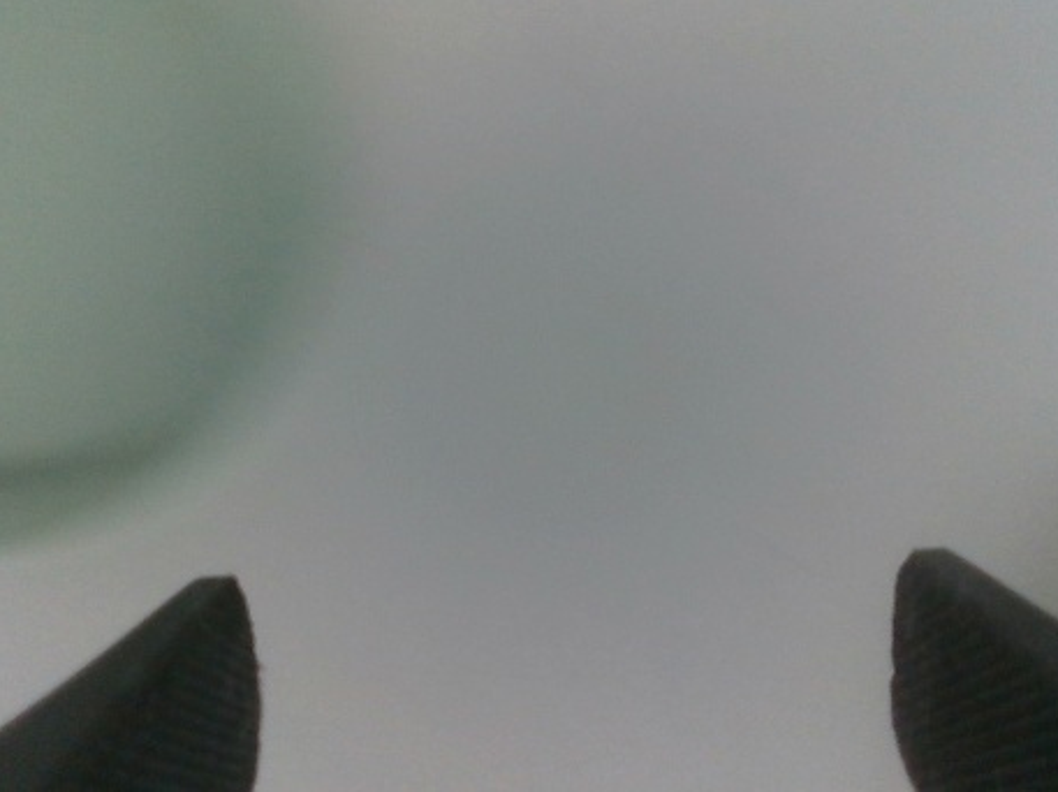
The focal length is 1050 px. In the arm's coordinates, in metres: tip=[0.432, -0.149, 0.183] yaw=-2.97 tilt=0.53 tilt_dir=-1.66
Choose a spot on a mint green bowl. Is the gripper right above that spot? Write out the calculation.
Mint green bowl: at (17, 258)
Spot straight below the gripper: (485, 587)
Offset right in the image ≈ -0.115 m
Offset up in the image ≈ 0.086 m
Image right, in the arm's axes = (cos(yaw), sin(yaw)) = (cos(-2.97), sin(-2.97)) = (-0.985, -0.171)
Image up, in the arm's axes = (-sin(yaw), cos(yaw)) = (0.171, -0.985)
Move = offset right × image right + offset up × image up = -0.115 × (-0.985, -0.171) + 0.086 × (0.171, -0.985) = (0.128, -0.065) m
Target = tip + move = (0.432, -0.149) + (0.128, -0.065) = (0.560, -0.214) m
Distance to move = √(0.128² + (-0.065)²) = 0.144 m
Lined up (within 0.02 m)? 0.144 ≥ 0.02, so no
